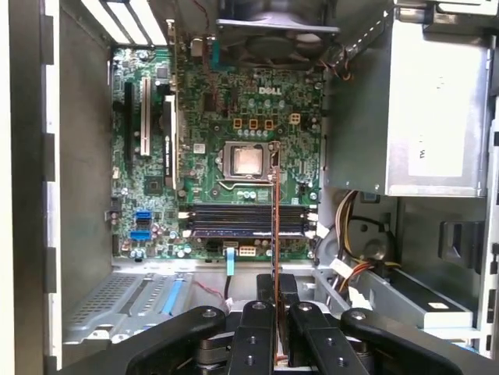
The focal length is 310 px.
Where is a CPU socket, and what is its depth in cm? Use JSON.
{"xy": [243, 160], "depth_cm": 36.3}
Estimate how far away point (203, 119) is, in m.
0.361
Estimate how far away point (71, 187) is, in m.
0.275
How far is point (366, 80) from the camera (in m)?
0.270
